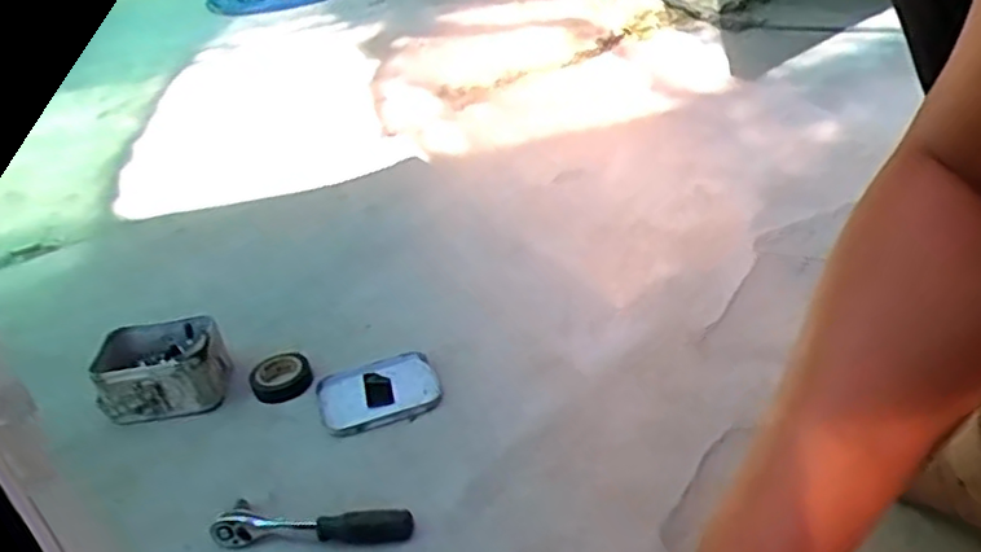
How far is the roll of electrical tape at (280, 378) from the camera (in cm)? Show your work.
Endpoints: (251, 388), (311, 367)
Real size: about 6.0 cm
Size in the image = sqrt((311 - 251)^2 + (388 - 367)^2) = 64 px
Focal length: about 800 px
Depth = focal length * real size / size in the image = 800 * 6.0 / 64 = 75.0 cm
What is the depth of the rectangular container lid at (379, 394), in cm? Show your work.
Endpoints: (319, 413), (439, 379)
Real size: about 11.2 cm
Size in the image = sqrt((439 - 319)^2 + (413 - 379)^2) = 125 px
Depth = focal length * real size / size in the image = 800 * 11.2 / 125 = 71.7 cm
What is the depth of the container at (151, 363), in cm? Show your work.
Endpoints: (91, 380), (231, 360)
Real size: about 13.2 cm
Size in the image = sqrt((231 - 91)^2 + (380 - 360)^2) = 141 px
Depth = focal length * real size / size in the image = 800 * 13.2 / 141 = 74.9 cm
